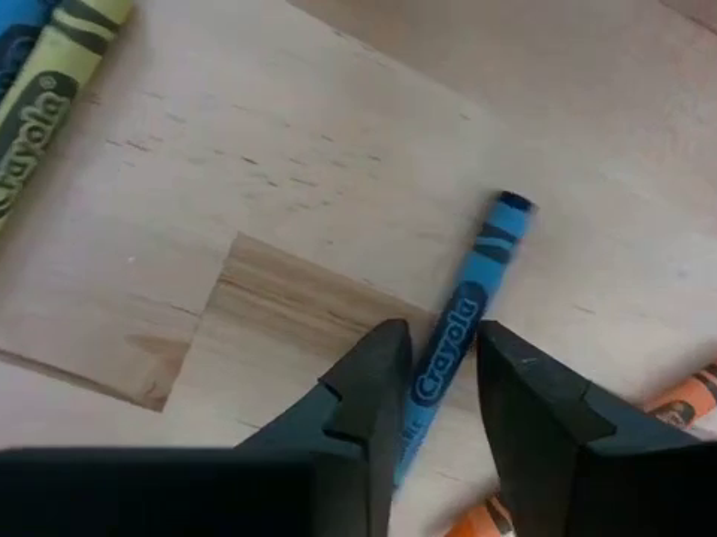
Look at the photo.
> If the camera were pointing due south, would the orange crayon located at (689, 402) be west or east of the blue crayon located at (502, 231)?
west
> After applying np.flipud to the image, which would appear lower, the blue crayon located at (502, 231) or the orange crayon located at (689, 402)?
the blue crayon
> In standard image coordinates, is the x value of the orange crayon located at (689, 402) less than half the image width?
no
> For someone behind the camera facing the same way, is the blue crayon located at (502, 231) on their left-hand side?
no
